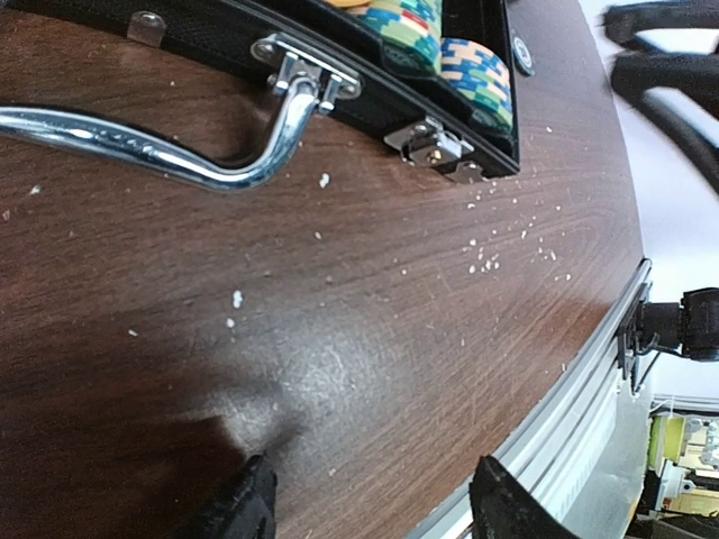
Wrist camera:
camera depth of the point at column 117, row 120 (cm): 8
the point at column 385, row 39 range from camera (cm): 9
the point at column 426, row 136 camera depth (cm): 13
farther from lens, the point at column 79, row 469 or the point at column 400, row 366: point at column 400, row 366
